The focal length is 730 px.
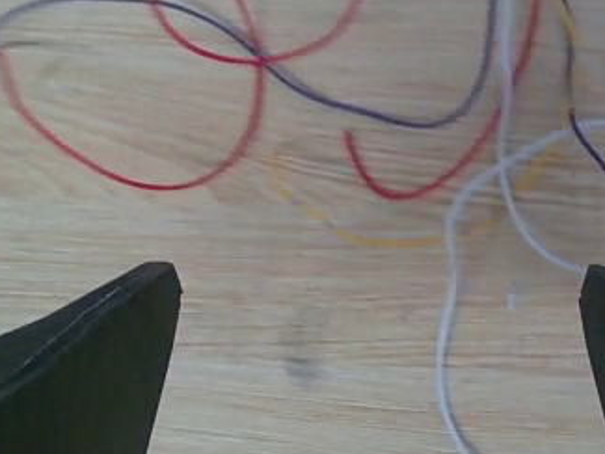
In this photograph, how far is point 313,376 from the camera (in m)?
0.251

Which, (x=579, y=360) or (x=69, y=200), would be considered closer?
(x=579, y=360)

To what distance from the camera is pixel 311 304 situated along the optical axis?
0.837 ft

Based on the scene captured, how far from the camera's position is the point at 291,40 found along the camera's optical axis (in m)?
0.274

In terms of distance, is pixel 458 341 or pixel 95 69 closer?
pixel 458 341

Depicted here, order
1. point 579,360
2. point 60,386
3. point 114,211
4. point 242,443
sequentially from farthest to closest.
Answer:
point 114,211
point 242,443
point 579,360
point 60,386

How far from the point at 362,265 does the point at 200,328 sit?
0.199 ft

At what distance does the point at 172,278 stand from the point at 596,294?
85 millimetres

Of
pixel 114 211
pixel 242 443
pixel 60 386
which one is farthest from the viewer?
pixel 114 211

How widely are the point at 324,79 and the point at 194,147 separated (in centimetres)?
5.4

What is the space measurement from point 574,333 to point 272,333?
10.2cm

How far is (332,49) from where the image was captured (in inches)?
10.61

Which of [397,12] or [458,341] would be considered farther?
[397,12]

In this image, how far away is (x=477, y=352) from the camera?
239mm

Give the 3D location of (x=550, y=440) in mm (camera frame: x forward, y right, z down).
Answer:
(229, 79, 69)

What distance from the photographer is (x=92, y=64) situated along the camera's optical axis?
0.292 m

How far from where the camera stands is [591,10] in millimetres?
249

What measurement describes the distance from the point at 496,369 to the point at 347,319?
0.053m

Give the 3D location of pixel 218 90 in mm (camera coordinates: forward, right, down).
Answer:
(277, -31, -51)

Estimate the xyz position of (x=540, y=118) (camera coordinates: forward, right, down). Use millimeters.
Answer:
(247, 83, -38)

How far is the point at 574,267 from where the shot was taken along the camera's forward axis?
9.28 inches

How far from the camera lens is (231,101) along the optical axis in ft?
0.903

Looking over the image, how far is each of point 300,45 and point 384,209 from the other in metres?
0.070
